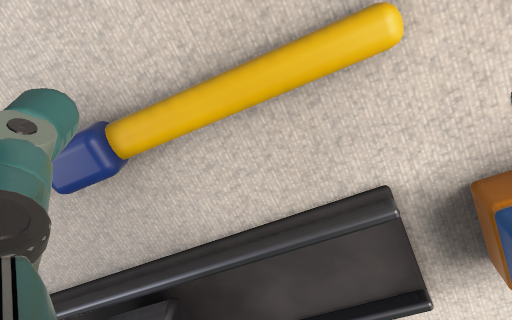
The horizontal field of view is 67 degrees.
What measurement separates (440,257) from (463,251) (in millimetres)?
14

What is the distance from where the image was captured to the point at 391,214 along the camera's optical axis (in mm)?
210

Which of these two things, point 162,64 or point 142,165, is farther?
point 142,165

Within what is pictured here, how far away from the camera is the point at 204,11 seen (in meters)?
0.195

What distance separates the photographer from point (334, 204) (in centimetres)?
22.8

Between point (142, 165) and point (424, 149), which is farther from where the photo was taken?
point (142, 165)

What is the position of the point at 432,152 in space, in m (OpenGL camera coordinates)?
(0.097, 0.004, -0.213)

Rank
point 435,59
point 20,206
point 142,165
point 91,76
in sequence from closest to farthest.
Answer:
point 20,206, point 435,59, point 91,76, point 142,165

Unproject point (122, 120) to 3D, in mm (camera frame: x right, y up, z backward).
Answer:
(-72, 21, -210)

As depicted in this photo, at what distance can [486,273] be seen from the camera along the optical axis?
24.2 centimetres

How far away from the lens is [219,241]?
0.248m

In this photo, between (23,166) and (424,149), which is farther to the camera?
(424,149)

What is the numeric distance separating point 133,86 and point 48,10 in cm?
5.7

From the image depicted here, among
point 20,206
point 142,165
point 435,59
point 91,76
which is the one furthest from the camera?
point 142,165

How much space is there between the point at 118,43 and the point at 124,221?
114 mm

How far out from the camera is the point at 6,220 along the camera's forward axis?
70 mm

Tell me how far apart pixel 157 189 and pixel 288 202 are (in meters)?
0.082

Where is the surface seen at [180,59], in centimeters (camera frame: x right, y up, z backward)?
(-4.0, 5.4, -20.7)

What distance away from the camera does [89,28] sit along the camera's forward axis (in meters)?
0.205

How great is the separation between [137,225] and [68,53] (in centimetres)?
11.3

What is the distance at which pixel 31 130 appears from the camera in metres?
0.096

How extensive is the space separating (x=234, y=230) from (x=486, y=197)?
144 millimetres

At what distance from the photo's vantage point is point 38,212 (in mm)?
75
